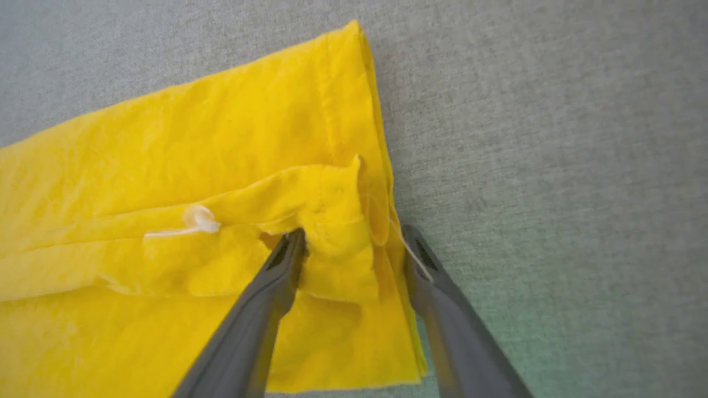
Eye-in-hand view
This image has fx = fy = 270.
Input: Can you tell how far the point at (148,113) is from the camera? A rough figure will do.
Output: approx. 0.11 m
Input: Can you tell how far the point at (139,341) is from the camera? A rough figure will do.
Output: approx. 0.11 m
Input: Can you tell how far the point at (331,337) is from the camera? A rough figure will do.
Output: approx. 0.10 m
Input: Can you tell how far the point at (314,262) is from the camera? A rough figure will do.
Output: approx. 0.09 m
Input: Can you tell how far the point at (281,299) is from the camera? A rough figure will do.
Output: approx. 0.08 m
Input: Can you tell how far the point at (218,203) is from the camera? A rough figure will do.
Output: approx. 0.10 m
